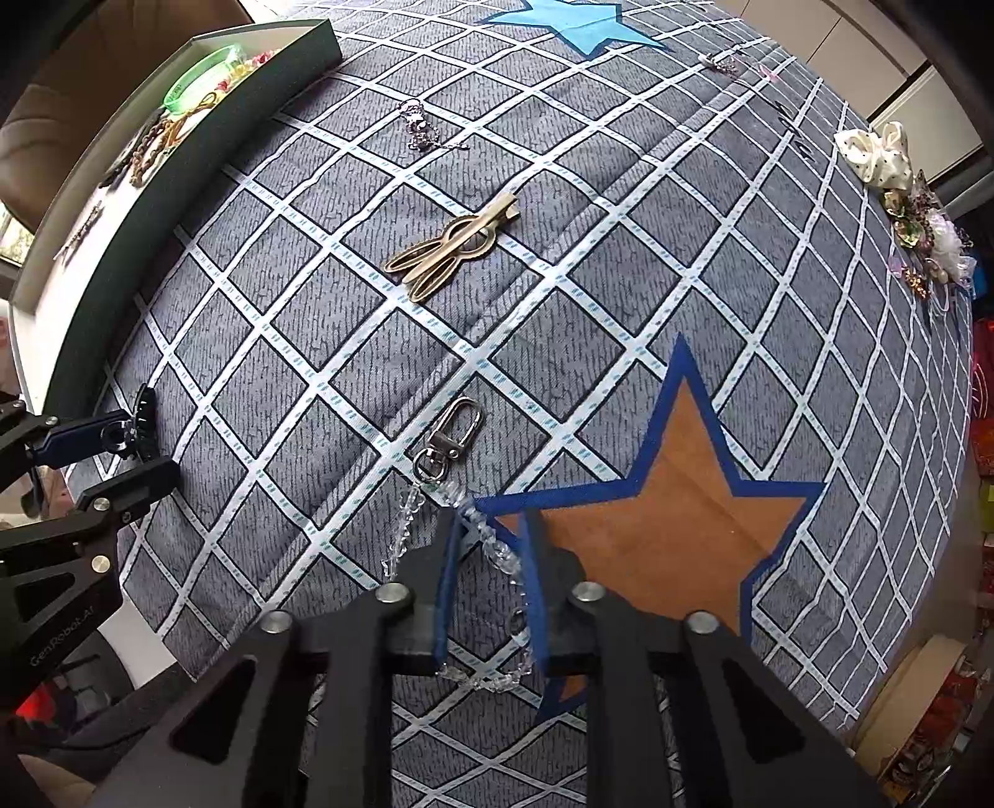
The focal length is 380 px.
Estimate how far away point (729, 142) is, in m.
0.136
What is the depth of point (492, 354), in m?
0.130
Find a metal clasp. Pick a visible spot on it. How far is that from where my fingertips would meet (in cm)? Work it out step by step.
Where the fingertips would meet: at (490, 529), depth ~ 12.9 cm
Metal clasp: at (433, 461), depth ~ 12.8 cm
Ahead = object depth - fingertip depth = 12.8 - 12.9 = -0.1 cm
Right of the fingertips ~ -1.9 cm
Down from the fingertips ~ -2.4 cm
Distance = sqrt(ahead**2 + right**2 + down**2) = sqrt((-0.1)**2 + (-1.9)**2 + (-2.4)**2) = 3.1 cm
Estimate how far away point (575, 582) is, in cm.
8.3
